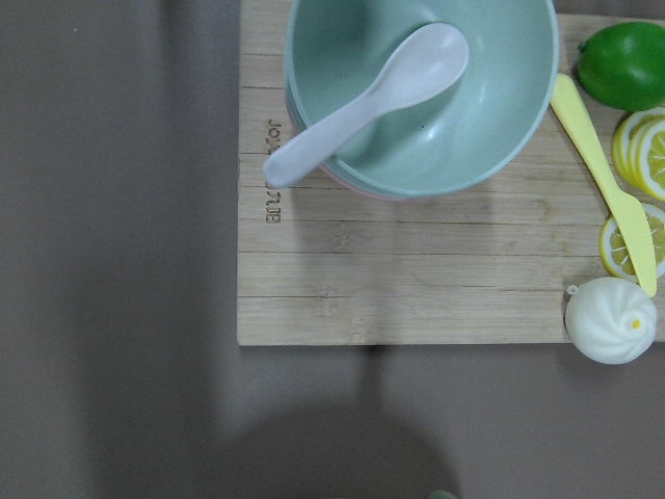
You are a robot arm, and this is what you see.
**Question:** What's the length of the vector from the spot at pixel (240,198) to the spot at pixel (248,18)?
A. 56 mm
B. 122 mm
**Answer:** B

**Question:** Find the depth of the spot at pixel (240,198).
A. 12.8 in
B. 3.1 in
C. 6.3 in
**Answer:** A

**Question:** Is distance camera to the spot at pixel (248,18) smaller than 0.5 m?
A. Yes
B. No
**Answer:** A

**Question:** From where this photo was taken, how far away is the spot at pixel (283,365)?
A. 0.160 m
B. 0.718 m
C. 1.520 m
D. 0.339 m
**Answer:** D

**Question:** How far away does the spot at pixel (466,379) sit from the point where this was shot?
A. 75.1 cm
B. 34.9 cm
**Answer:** B

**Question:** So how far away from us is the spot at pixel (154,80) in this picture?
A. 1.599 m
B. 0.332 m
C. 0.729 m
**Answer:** B

